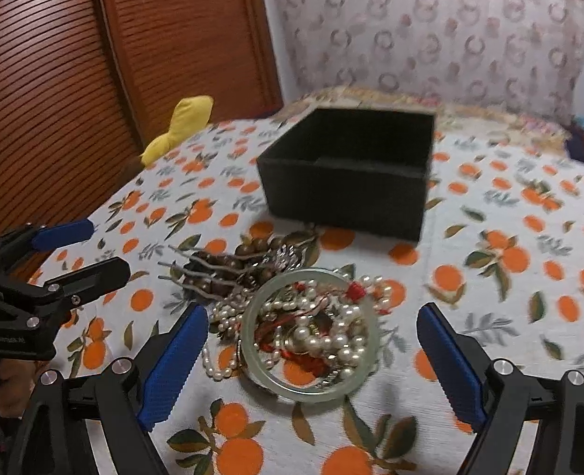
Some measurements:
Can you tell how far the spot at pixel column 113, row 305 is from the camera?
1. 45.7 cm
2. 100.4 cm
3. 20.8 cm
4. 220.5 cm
3
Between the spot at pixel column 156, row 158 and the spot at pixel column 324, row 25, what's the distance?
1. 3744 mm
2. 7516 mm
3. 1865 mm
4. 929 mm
3
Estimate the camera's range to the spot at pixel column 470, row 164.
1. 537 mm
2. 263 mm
2
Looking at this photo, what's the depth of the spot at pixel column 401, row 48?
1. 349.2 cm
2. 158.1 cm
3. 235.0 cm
2
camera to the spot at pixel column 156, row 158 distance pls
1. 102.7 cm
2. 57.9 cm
2
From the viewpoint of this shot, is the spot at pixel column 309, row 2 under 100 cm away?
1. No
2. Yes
1
